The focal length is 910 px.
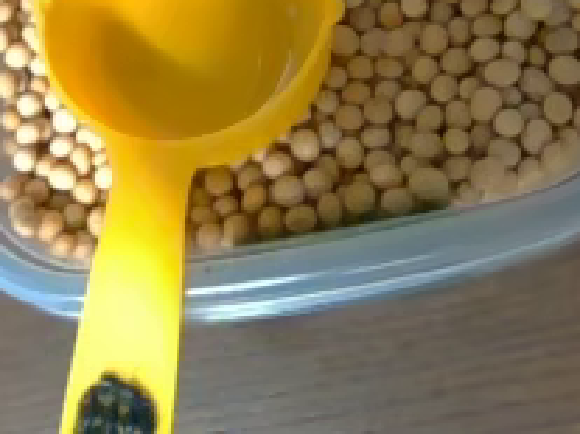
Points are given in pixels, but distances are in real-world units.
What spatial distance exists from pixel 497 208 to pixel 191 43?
0.076m

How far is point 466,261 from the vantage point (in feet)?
0.595

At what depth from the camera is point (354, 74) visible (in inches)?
8.30

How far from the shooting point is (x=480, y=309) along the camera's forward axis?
249 millimetres

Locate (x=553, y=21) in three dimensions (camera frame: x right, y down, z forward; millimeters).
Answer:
(55, -42, 201)

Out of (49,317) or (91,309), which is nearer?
(91,309)

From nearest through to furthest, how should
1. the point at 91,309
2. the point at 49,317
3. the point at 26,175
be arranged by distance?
the point at 91,309 → the point at 26,175 → the point at 49,317

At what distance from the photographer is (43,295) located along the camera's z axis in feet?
0.617

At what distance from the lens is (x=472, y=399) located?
0.248 metres

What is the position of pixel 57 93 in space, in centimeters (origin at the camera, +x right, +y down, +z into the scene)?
(-4.9, -2.6, 18.8)

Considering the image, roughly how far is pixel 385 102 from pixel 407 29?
0.059 feet

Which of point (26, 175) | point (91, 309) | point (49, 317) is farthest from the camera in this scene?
point (49, 317)

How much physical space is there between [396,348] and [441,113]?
0.073 meters

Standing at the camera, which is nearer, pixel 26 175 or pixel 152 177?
pixel 152 177

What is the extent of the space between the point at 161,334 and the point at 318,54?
0.209 ft

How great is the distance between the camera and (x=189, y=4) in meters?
0.209

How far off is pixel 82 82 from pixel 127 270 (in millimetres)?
45

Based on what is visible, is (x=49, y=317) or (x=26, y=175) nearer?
(x=26, y=175)

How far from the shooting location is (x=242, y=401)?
0.829 feet

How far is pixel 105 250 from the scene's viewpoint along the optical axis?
0.179 meters

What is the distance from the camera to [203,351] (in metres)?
0.255

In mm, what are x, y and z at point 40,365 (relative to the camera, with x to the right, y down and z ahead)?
(-71, 42, 258)

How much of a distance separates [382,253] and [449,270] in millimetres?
13
